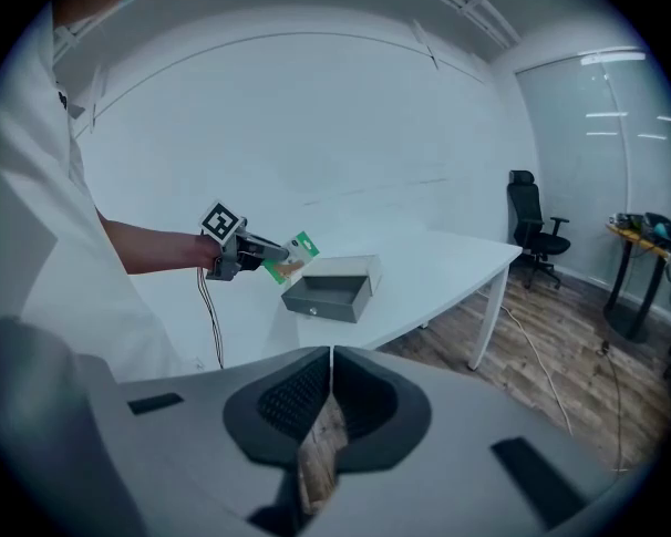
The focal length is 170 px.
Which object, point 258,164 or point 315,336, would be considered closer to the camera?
point 315,336

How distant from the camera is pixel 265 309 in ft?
2.821

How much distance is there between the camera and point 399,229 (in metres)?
0.949

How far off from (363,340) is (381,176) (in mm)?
836

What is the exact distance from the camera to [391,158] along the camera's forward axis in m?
0.807

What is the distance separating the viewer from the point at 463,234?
112.7cm

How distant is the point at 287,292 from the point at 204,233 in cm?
28.8

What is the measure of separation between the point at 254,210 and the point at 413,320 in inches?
30.12

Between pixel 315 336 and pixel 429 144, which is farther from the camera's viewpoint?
pixel 429 144

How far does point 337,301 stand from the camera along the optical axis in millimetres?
484

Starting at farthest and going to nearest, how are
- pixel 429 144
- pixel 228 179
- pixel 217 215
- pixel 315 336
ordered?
pixel 429 144 → pixel 228 179 → pixel 315 336 → pixel 217 215

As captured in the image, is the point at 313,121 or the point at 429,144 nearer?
the point at 313,121

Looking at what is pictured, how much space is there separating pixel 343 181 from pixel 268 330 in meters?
0.916

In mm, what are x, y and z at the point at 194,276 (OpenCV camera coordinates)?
(-722, 43, 703)

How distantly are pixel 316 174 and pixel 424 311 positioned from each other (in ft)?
2.407

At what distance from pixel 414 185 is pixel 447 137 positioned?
1.668 ft

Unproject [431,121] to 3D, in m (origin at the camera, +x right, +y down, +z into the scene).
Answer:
(0.631, -0.958, 0.788)

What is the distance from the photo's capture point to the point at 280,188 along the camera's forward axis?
71.3cm

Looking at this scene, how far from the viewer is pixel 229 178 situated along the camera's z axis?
633mm

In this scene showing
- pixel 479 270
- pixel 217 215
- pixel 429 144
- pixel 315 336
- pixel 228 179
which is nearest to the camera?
pixel 217 215

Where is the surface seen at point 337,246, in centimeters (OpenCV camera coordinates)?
(0.9, -11.7, 87.2)

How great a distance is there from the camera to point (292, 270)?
15.20 inches

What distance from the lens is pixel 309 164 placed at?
0.713 m
